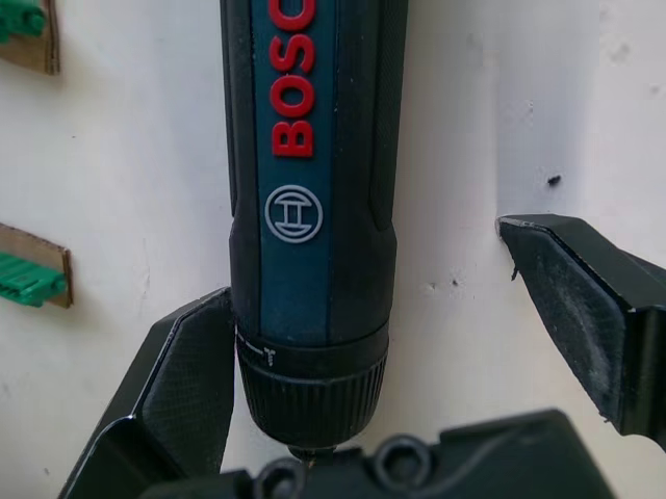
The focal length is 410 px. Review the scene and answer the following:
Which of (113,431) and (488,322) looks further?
(488,322)

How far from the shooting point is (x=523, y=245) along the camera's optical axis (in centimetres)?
8.9

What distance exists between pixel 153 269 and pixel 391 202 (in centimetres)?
8.1

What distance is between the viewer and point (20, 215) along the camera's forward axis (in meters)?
0.132

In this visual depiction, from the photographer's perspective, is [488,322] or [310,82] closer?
[310,82]

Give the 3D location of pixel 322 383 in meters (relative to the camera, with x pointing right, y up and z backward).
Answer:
(-0.003, -0.030, -0.089)

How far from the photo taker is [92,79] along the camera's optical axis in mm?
108

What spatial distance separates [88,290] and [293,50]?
0.365 feet

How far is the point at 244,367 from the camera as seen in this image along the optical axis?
3.73 inches

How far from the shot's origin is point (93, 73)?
0.351ft

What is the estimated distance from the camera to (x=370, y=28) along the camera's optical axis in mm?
68

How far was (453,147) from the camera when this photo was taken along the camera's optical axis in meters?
0.102

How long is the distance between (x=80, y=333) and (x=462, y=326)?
127 mm

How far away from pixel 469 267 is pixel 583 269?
0.042 m

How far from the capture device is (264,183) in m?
0.074

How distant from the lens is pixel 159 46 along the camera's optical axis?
0.100 metres

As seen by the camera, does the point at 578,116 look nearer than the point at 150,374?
No

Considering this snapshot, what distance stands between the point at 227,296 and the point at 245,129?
4.5cm

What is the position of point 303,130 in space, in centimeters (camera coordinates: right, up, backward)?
(-0.5, 2.0, -7.1)

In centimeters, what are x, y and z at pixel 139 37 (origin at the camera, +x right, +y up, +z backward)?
(-4.9, 5.2, -10.1)

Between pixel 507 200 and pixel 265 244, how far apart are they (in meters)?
0.065
